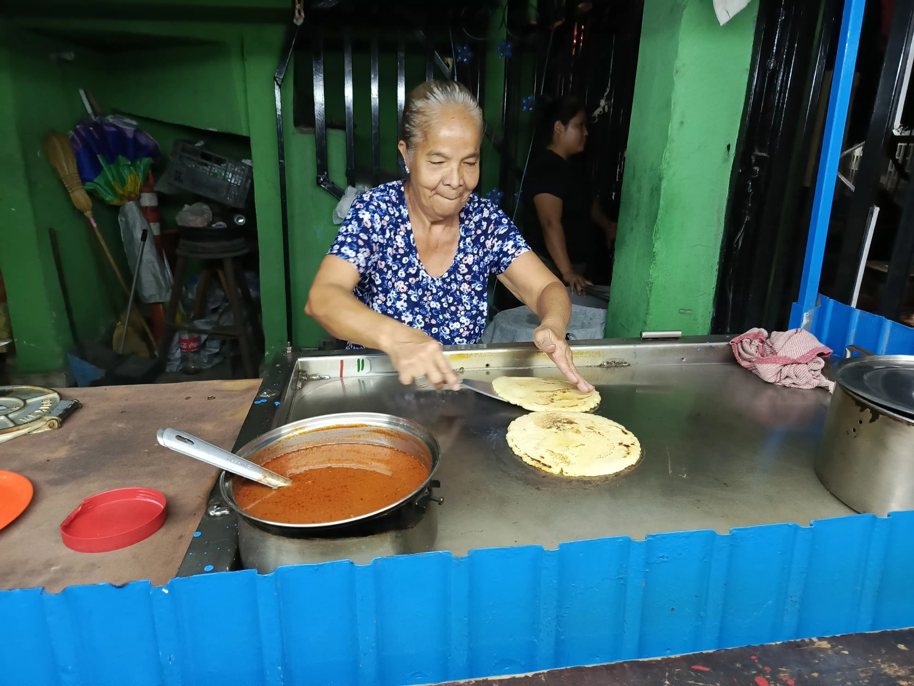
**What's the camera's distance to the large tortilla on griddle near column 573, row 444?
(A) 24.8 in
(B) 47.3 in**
(B) 47.3 in

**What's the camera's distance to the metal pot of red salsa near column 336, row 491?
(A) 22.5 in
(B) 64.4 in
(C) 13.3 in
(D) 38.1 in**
(D) 38.1 in

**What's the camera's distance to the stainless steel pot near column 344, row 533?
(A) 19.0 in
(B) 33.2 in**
(B) 33.2 in

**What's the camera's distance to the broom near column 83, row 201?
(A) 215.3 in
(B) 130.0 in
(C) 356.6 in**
(B) 130.0 in

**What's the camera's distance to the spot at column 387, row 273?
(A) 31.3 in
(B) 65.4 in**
(B) 65.4 in

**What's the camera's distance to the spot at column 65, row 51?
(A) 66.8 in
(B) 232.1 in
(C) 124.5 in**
(C) 124.5 in

